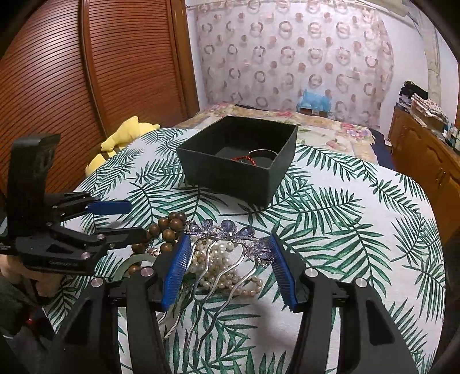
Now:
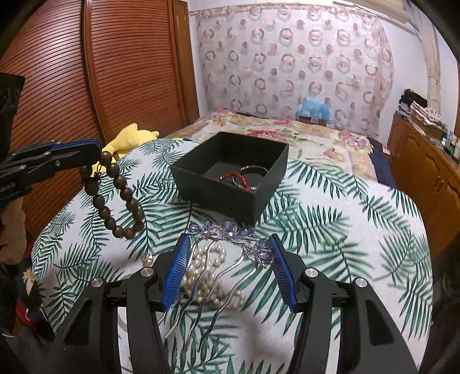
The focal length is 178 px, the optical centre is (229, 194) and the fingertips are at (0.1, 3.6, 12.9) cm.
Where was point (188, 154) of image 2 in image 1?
[194, 137]
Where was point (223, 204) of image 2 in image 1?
[234, 185]
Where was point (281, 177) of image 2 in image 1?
[290, 160]
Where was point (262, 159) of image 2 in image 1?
[269, 144]
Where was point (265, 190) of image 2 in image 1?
[277, 169]
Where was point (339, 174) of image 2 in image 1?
[347, 158]
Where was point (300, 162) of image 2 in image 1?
[308, 146]
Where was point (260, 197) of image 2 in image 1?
[273, 176]
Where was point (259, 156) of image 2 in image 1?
[266, 142]
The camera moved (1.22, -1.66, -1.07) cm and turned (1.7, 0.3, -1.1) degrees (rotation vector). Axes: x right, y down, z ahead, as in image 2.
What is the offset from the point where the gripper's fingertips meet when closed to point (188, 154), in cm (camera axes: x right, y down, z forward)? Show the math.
In image 1: (194, 137)
Lens distortion: too large to triangulate
Depth by eye ~ 25.7 cm
Right of the camera ~ -6.2 cm
Down from the camera ~ -5.9 cm
From the fingertips = (right, down, depth) - fingertips = (-6.2, -5.9, 25.7) - (0.1, 3.6, 12.9) = (-6.3, -9.5, 12.8) cm
Between the fingers? no
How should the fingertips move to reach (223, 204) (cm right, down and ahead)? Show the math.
In image 1: (234, 185)
Lens distortion: small
With the camera's turn undone = (234, 185) rotated by (-1.7, -0.3, 1.1) degrees = (233, 190)
Disparity in y = 190 - 204 = -14 px
Pixels from centre = 190 - 194 = -4 px
Depth = (focal length * move down - pixels from centre * move ahead) / disparity = (178 * (-1.66) - (-4) * (-1.07)) / (-14) = (-295.48 - 4.28) / (-14) = -299.76 / (-14) = 21.4 cm
Right of the camera = (x - centre x) * depth / focal length = (223 - 229) * 21.4 / 178 = -0.7 cm
Down from the camera = (y - centre y) * depth / focal length = (204 - 194) * 21.4 / 178 = 1.2 cm
From the fingertips = (right, down, depth) - fingertips = (-0.7, 1.2, 21.4) - (0.1, 3.6, 12.9) = (-0.8, -2.4, 8.5) cm
Between the fingers? no
